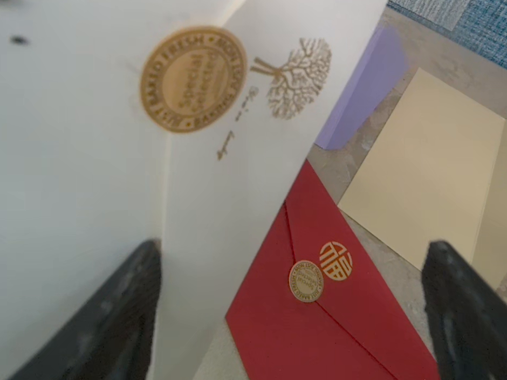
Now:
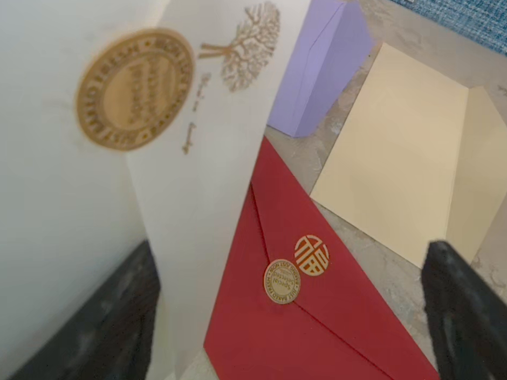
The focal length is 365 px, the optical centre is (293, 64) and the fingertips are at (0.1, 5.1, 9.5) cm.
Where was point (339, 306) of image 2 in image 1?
[359, 311]
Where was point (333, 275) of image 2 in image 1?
[355, 282]
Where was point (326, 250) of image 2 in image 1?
[350, 258]
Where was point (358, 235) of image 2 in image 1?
[383, 248]
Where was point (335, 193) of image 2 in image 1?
[362, 206]
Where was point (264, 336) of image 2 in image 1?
[286, 329]
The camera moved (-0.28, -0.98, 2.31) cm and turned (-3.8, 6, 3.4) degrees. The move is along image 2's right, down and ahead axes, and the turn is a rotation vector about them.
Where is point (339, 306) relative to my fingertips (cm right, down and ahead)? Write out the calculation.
In image 1: (359, 311)
Lens distortion: small
Corrected for the turn = (359, 311) rotated by (3.8, -6, -3.4) degrees = (331, 271)
Shift in y = 271 − 306 = -35 px
Pixels from centre = 271 − 64 = 207 px
Depth = (focal length × move down − pixels from centre × move ahead) / shift = (365 × (-0.98) − 207 × 2.31) / (-35) = (-357.7 − 478.17) / (-35) = -835.87 / (-35) = 23.9 cm
Right of the camera ≈ 3.0 cm
Down from the camera ≈ 14.8 cm
Offset = (right, down, depth) − fingertips = (3.0, 14.8, 23.9) − (0.1, 5.1, 9.5) = (2.9, 9.7, 14.4) cm
Is that point where the fingertips would close? no
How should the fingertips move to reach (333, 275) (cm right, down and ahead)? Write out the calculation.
In image 1: (355, 282)
Lens distortion: small
Corrected for the turn = (355, 282) rotated by (3.8, -6, -3.4) degrees = (326, 245)
Shift in y = 245 − 275 = -30 px
Pixels from centre = 245 − 64 = 181 px
Depth = (focal length × move down − pixels from centre × move ahead) / shift = (365 × (-0.98) − 181 × 2.31) / (-30) = (-357.7 − 418.11) / (-30) = -775.81 / (-30) = 25.9 cm
Right of the camera ≈ 2.8 cm
Down from the camera ≈ 14.0 cm
Offset = (right, down, depth) − fingertips = (2.8, 14.0, 25.9) − (0.1, 5.1, 9.5) = (2.7, 8.9, 16.4) cm
Is that point where the fingertips would close? no
